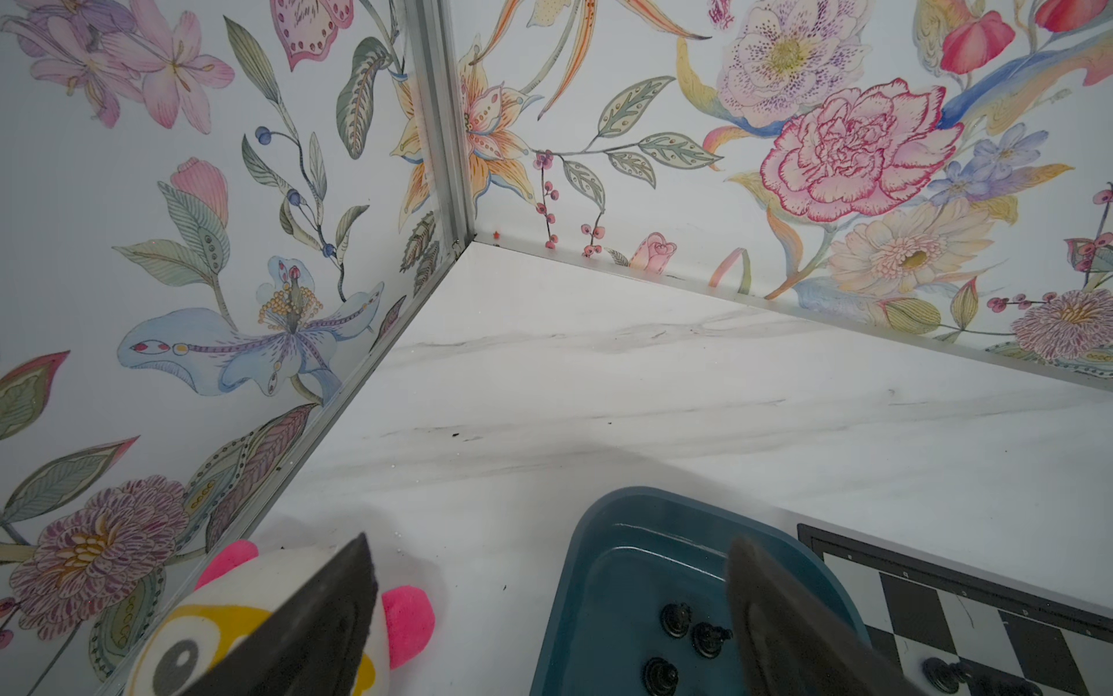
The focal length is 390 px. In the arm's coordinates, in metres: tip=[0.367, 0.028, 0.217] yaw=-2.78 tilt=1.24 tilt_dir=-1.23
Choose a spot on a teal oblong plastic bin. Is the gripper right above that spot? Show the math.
Teal oblong plastic bin: pixel (651, 540)
Spot straight below the gripper: (535, 657)
Offset right in the image ~ 0.082 m
Offset up in the image ~ 0.068 m
Image right, in the arm's axes = (cos(yaw), sin(yaw)) = (cos(-2.78), sin(-2.78)) = (-0.935, -0.354)
Image up, in the arm's axes = (-sin(yaw), cos(yaw)) = (0.354, -0.935)
Move = offset right * image right + offset up * image up = 0.082 * (-0.935, -0.354) + 0.068 * (0.354, -0.935) = (-0.053, -0.093) m
New position = tip + move = (0.367, 0.028) + (-0.053, -0.093) = (0.314, -0.065) m
Distance to move = sqrt((-0.053)**2 + (-0.093)**2) = 0.107 m
Lined up (within 0.02 m)? 0.107 >= 0.02, so no
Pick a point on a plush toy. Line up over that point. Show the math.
Plush toy: pixel (245, 586)
Spot straight below the gripper: (535, 657)
Offset right in the image ~ -0.152 m
Offset up in the image ~ 0.028 m
Image right, in the arm's axes = (cos(yaw), sin(yaw)) = (cos(-2.78), sin(-2.78)) = (-0.935, -0.354)
Image up, in the arm's axes = (-sin(yaw), cos(yaw)) = (0.354, -0.935)
Move = offset right * image right + offset up * image up = -0.152 * (-0.935, -0.354) + 0.028 * (0.354, -0.935) = (0.152, 0.028) m
New position = tip + move = (0.367, 0.028) + (0.152, 0.028) = (0.519, 0.056) m
Distance to move = sqrt(0.152**2 + 0.028**2) = 0.155 m
Already lined up (within 0.02 m)? 0.155 >= 0.02, so no
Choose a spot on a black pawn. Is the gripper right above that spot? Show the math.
Black pawn: pixel (658, 673)
Spot straight below the gripper: (535, 657)
Offset right in the image ~ 0.074 m
Offset up in the image ~ -0.001 m
Image right, in the arm's axes = (cos(yaw), sin(yaw)) = (cos(-2.78), sin(-2.78)) = (-0.935, -0.354)
Image up, in the arm's axes = (-sin(yaw), cos(yaw)) = (0.354, -0.935)
Move = offset right * image right + offset up * image up = 0.074 * (-0.935, -0.354) + (-0.001) * (0.354, -0.935) = (-0.070, -0.025) m
New position = tip + move = (0.367, 0.028) + (-0.070, -0.025) = (0.297, 0.003) m
Distance to move = sqrt((-0.070)**2 + (-0.025)**2) = 0.074 m
Lined up (within 0.02 m)? 0.074 >= 0.02, so no
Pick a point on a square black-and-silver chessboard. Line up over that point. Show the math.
Square black-and-silver chessboard: pixel (933, 612)
Spot straight below the gripper: (535, 657)
Offset right in the image ~ 0.261 m
Offset up in the image ~ 0.025 m
Image right, in the arm's axes = (cos(yaw), sin(yaw)) = (cos(-2.78), sin(-2.78)) = (-0.935, -0.354)
Image up, in the arm's axes = (-sin(yaw), cos(yaw)) = (0.354, -0.935)
Move = offset right * image right + offset up * image up = 0.261 * (-0.935, -0.354) + 0.025 * (0.354, -0.935) = (-0.235, -0.116) m
New position = tip + move = (0.367, 0.028) + (-0.235, -0.116) = (0.132, -0.088) m
Distance to move = sqrt((-0.235)**2 + (-0.116)**2) = 0.262 m
Already lined up (within 0.02 m)? 0.262 >= 0.02, so no
